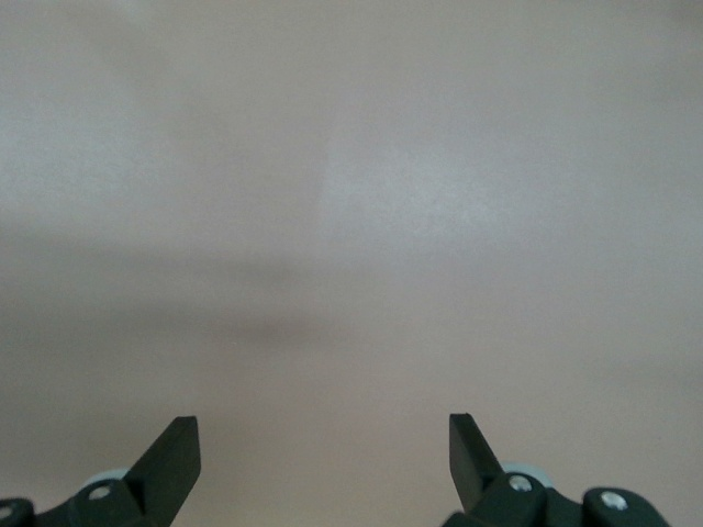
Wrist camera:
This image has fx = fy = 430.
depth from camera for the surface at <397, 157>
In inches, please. 22.8 inches
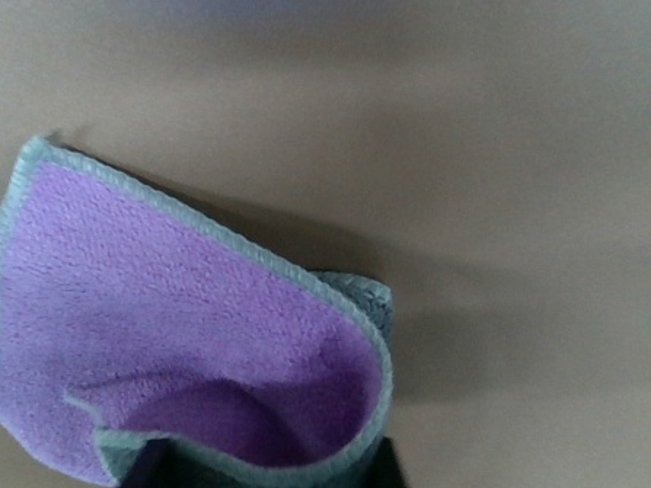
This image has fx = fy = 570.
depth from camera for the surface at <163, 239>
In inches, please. 6.4 inches
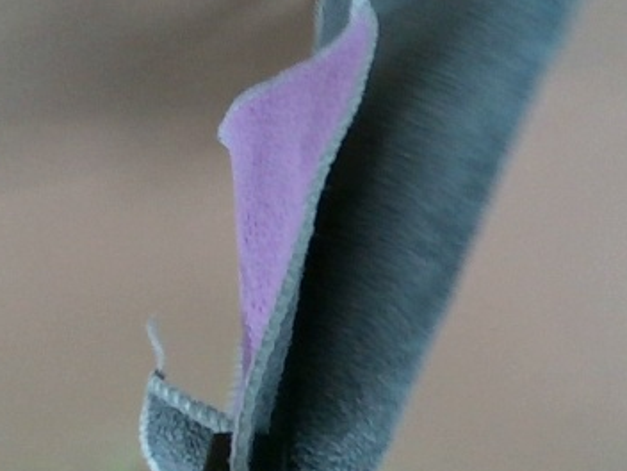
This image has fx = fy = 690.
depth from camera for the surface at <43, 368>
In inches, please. 20.3 inches
